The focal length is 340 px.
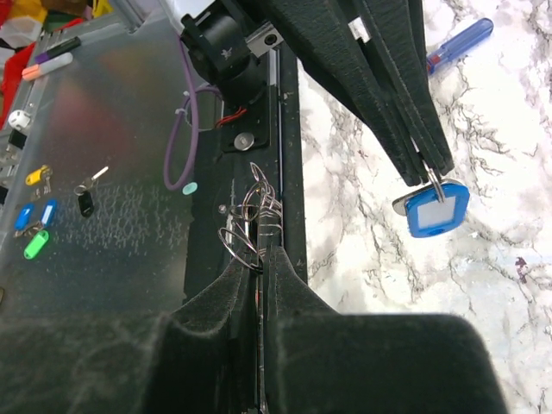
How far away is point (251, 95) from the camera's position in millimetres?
479

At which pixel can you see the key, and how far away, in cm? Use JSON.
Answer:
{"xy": [438, 210], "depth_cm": 11.7}

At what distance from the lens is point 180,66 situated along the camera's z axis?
58.9 centimetres

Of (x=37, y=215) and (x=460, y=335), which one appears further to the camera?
(x=37, y=215)

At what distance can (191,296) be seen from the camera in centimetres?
41.0

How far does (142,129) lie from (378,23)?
535mm

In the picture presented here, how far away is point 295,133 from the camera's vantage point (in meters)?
0.465

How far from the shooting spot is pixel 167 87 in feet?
1.896

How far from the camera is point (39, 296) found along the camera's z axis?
0.484 meters

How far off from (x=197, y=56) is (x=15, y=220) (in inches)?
17.41

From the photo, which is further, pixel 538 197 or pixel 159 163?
pixel 159 163

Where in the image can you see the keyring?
[254, 220]

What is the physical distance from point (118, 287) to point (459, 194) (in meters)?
0.447

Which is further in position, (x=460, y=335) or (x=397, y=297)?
(x=397, y=297)

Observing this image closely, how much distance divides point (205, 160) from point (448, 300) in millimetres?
353

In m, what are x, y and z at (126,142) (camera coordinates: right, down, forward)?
(-0.251, -0.110, 0.555)

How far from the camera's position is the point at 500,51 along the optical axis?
41.2cm

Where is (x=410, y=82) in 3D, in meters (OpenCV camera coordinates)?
(0.038, -0.036, 0.095)

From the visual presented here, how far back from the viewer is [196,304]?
84mm
